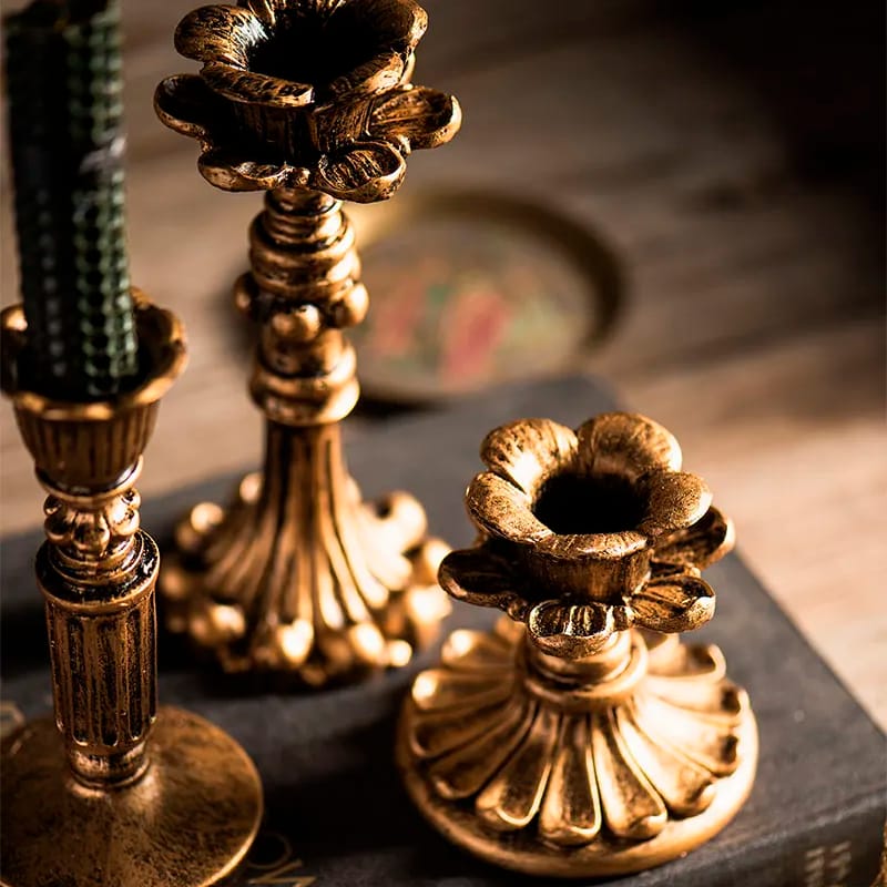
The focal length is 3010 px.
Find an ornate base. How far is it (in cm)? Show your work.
Position in the image: (577, 753)
Edges: (397, 750), (756, 756)
Span in pixels = √((756 − 397)² + (756 − 750)²) = 359 px
True span ≈ 8.1 cm
Distance = focal length × true span / span in pixels = 3010 × 8.1 / 359 = 67.9 cm
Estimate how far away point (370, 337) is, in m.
0.91
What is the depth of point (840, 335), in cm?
93.1
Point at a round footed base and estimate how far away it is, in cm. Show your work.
Position in the image: (593, 853)
Edges: (437, 829), (733, 816)
Span in pixels = √((733 − 437)² + (829 − 816)²) = 296 px
True span ≈ 6.7 cm
Distance = focal length × true span / span in pixels = 3010 × 6.7 / 296 = 68.1 cm
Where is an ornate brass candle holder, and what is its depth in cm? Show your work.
Position in the image: (581, 660)
Edges: (568, 876), (598, 417)
Span in pixels = √((598 − 568)² + (876 − 417)²) = 460 px
True span ≈ 10.3 cm
Distance = focal length × true span / span in pixels = 3010 × 10.3 / 460 = 67.4 cm
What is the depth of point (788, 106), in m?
1.04
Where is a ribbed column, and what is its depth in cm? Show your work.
Position in the image: (103, 662)
Edges: (105, 784), (134, 538)
Span in pixels = √((134 − 105)² + (784 − 538)²) = 248 px
True span ≈ 5.3 cm
Distance = focal length × true span / span in pixels = 3010 × 5.3 / 248 = 64.3 cm
